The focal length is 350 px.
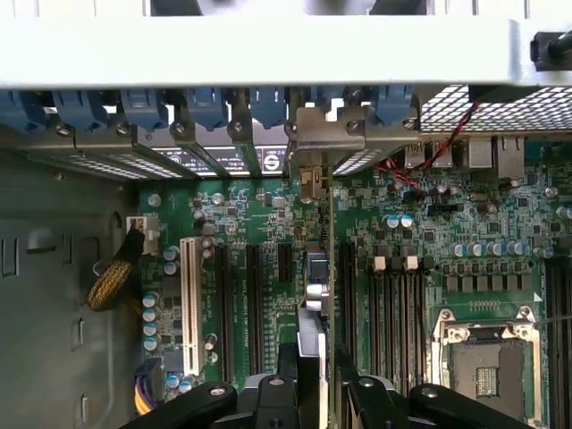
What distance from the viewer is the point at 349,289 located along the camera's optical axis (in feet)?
0.76

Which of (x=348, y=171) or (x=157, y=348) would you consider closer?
(x=348, y=171)

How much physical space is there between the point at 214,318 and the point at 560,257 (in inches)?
9.39

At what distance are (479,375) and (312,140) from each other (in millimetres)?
215

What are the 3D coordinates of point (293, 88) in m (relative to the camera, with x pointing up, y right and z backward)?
(0.044, 0.003, -0.119)

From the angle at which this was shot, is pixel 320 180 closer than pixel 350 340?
Yes

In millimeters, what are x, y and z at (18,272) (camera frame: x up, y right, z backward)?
(-20, -102, -132)

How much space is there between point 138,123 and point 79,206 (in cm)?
8.5

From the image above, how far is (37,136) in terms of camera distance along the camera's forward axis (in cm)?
12.1

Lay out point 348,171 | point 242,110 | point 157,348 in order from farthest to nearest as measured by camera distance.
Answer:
point 157,348 → point 348,171 → point 242,110

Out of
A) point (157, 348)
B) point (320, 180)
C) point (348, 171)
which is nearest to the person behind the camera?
point (320, 180)

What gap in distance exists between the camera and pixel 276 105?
11.3 cm

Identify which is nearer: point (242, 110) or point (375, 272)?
point (242, 110)

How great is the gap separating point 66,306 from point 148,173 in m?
0.08

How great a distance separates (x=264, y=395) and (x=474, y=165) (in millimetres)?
187

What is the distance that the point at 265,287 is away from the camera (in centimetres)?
23.4

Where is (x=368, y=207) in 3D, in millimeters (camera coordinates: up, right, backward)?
(7, 56, -237)

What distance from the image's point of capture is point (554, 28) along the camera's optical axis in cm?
8.7

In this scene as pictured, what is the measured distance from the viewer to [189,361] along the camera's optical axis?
0.22m

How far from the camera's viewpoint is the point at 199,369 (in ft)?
0.73

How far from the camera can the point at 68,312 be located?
16.3 centimetres

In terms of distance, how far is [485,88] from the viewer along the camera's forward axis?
0.10 meters

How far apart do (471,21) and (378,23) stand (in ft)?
0.07
